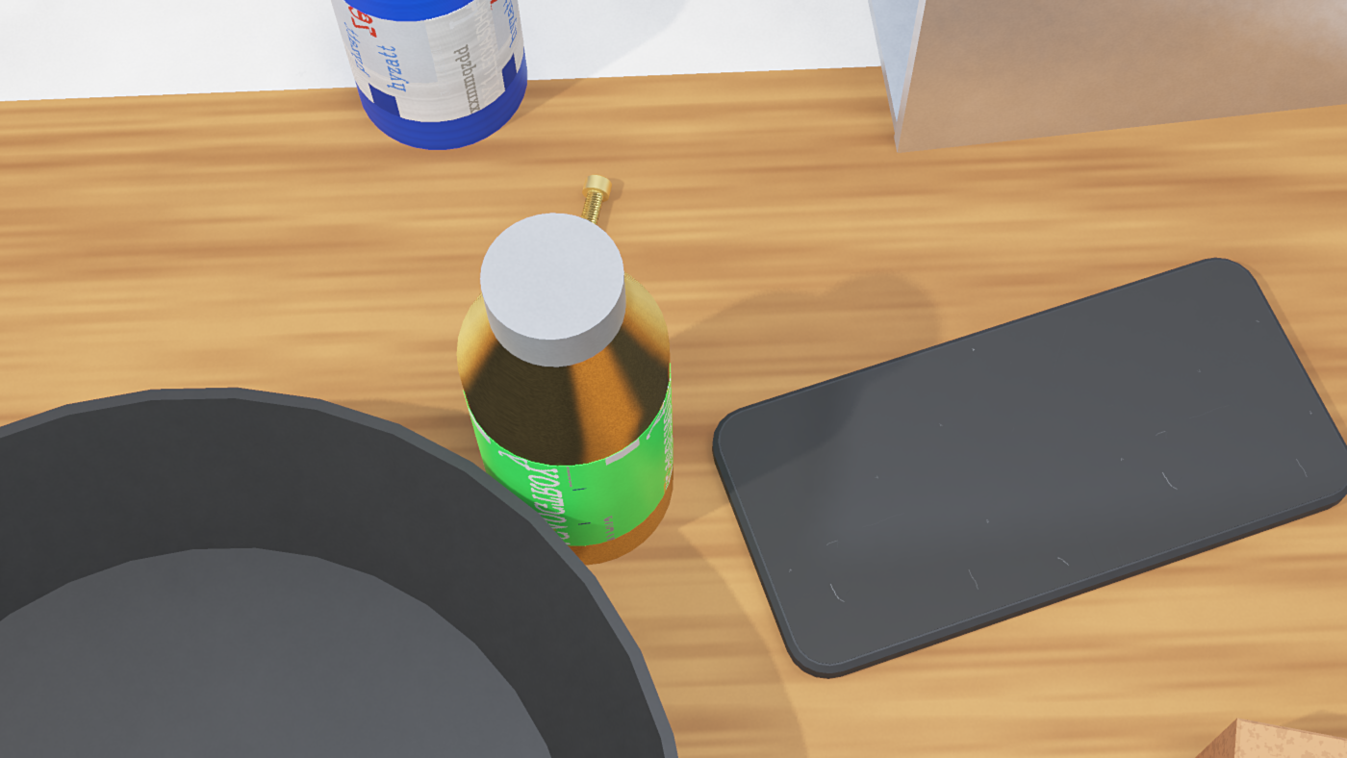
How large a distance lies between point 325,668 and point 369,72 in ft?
0.534

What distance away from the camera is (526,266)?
1.242 feet

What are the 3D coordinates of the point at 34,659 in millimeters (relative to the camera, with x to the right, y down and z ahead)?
(-162, 71, 457)

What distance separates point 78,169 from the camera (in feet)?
1.718

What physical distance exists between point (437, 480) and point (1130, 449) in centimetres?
18.1

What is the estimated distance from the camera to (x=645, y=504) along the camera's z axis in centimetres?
45.1

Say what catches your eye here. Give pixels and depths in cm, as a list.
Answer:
- phone (1026, 465): 47.2 cm

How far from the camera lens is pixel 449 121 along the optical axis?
51.2 centimetres

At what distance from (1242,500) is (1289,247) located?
8.4 centimetres

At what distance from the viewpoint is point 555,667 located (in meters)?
0.437

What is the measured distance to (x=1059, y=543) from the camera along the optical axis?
463mm

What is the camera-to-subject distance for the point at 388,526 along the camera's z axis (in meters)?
0.454

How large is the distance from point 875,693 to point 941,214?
14.1 centimetres

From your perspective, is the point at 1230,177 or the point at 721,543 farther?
the point at 1230,177

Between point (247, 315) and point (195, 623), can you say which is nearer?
point (195, 623)

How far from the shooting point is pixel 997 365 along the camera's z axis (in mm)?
485

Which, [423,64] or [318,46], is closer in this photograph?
[423,64]

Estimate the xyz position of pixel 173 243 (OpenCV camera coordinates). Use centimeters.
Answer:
(-14.2, -3.8, 51.3)
